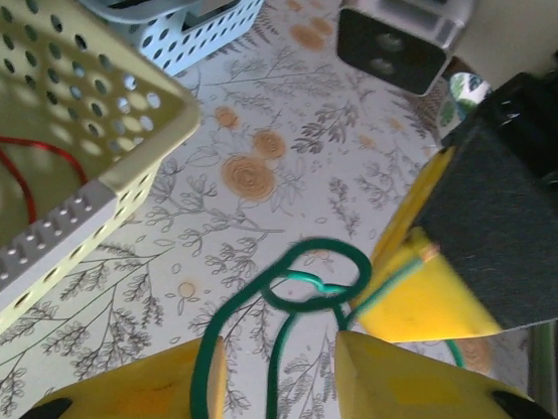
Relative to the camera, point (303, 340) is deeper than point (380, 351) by 0.150m.
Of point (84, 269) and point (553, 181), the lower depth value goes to point (553, 181).
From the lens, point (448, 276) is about 0.104m away.
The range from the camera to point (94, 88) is 0.197m.
